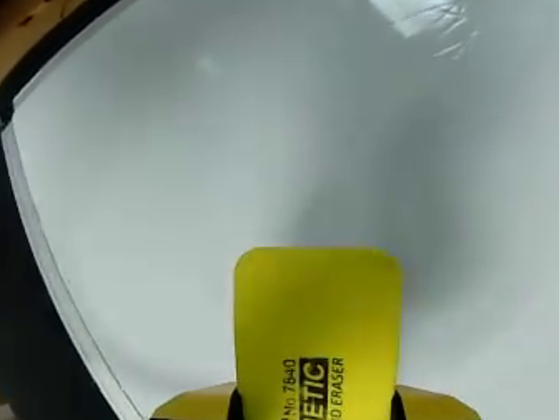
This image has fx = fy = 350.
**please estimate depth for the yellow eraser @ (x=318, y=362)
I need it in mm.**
Somewhere near 85 mm.

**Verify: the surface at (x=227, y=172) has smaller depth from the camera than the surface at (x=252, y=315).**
no

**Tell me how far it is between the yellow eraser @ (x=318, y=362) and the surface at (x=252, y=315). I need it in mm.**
Roughly 21 mm.

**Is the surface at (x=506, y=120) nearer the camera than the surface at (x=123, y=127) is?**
yes

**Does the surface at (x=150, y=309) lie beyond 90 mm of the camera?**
yes

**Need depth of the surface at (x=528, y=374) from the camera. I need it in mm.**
Roughly 147 mm from the viewpoint.

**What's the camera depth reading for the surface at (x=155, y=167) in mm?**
198 mm or so.

